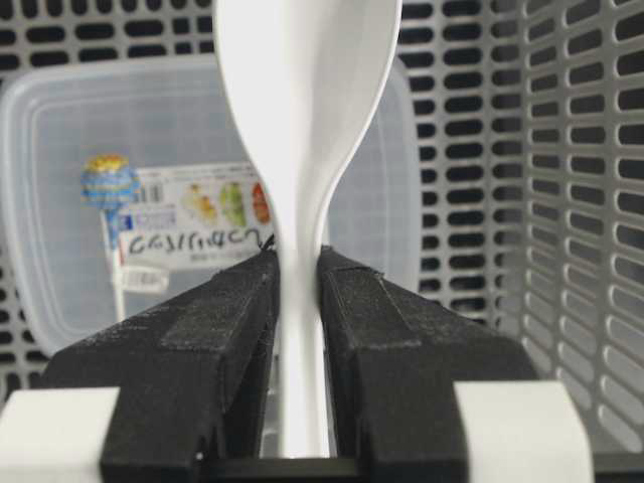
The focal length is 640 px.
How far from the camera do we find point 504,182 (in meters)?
0.412

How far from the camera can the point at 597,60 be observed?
31.3 centimetres

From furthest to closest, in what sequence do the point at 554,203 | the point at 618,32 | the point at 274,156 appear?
1. the point at 554,203
2. the point at 618,32
3. the point at 274,156

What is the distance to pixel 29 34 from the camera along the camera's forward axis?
392 millimetres

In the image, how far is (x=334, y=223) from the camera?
33.8 centimetres

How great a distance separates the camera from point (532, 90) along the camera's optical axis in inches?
15.11

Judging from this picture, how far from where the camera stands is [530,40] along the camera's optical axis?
377 millimetres

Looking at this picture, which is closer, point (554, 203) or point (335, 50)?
point (335, 50)

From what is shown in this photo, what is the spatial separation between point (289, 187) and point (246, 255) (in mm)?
177

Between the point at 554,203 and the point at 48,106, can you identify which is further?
the point at 554,203

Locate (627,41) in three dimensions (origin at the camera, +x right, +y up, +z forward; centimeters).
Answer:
(14.3, 8.8, 28.7)

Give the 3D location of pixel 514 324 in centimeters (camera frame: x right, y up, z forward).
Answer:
(13.6, -5.8, 42.7)

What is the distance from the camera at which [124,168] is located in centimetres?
30.5

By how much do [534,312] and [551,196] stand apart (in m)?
0.078

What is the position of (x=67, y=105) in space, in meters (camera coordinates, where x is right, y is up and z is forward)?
(-0.121, 0.066, 0.319)

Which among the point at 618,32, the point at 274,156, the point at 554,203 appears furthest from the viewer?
the point at 554,203

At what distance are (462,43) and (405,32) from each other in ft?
0.118

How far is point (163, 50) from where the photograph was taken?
1.295ft

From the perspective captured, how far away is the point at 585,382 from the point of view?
0.363 m

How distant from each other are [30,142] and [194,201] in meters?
0.086

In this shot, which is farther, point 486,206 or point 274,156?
point 486,206

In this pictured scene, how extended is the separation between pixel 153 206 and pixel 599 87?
0.231m

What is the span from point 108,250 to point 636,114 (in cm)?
26.3
